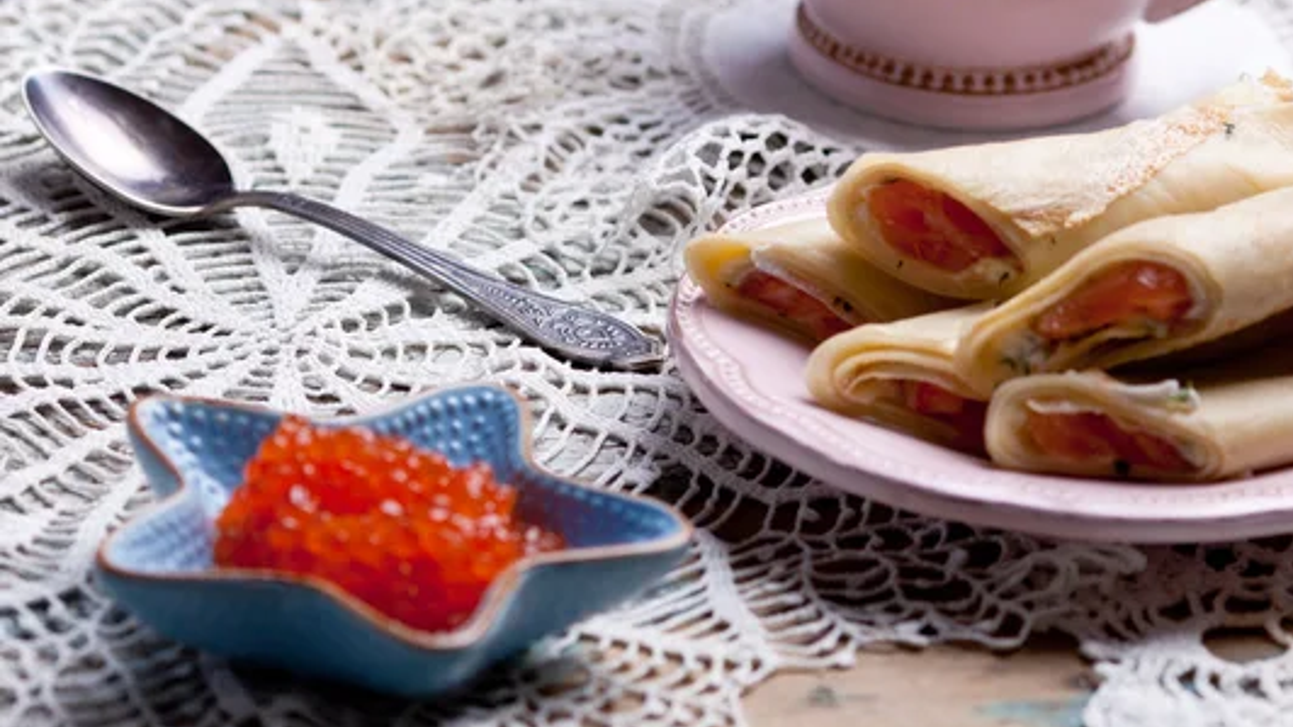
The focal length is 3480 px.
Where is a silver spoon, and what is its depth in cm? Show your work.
Location: (207, 188)
Endpoints: (23, 91), (650, 353)
Apparent span = √((650 − 23)² + (353 − 91)²) = 680 px
Physical span ≈ 12.6 cm
Distance = focal length × physical span ÷ apparent span = 3480 × 12.6 ÷ 680 = 64.5 cm
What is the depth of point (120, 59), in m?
0.701
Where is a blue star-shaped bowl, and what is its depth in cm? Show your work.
Location: (331, 616)
Endpoints: (108, 543), (681, 553)
Apparent span = √((681 − 108)² + (553 − 543)²) = 573 px
Physical span ≈ 8.2 cm
Distance = focal length × physical span ÷ apparent span = 3480 × 8.2 ÷ 573 = 49.8 cm
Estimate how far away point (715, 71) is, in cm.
70.3
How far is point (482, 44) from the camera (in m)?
0.716
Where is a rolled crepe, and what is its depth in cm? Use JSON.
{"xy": [1240, 397], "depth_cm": 53.5}
